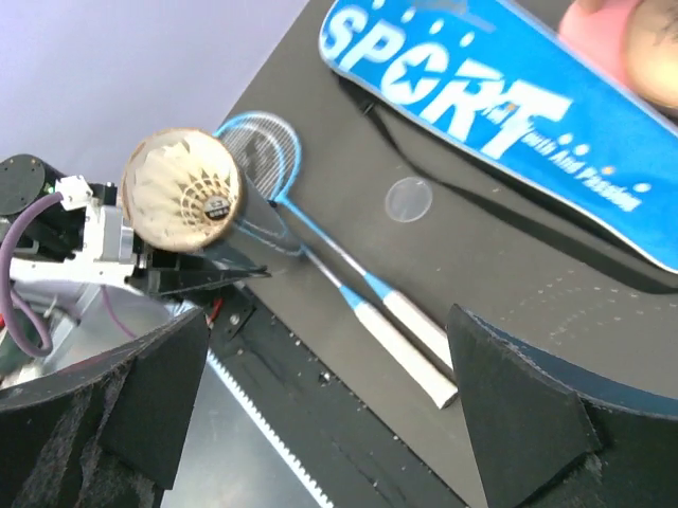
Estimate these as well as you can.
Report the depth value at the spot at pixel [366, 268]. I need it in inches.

The spot at pixel [366, 268] sits about 22.8 inches away.

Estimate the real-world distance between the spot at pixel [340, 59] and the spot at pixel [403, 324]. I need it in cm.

My estimate is 45.7 centimeters.

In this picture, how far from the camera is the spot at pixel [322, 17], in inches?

It's about 30.6 inches away.

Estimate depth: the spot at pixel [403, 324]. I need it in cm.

Approximately 52.0 centimeters.

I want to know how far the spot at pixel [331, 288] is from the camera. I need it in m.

Its depth is about 0.595 meters.

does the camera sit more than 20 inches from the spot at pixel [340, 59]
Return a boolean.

True

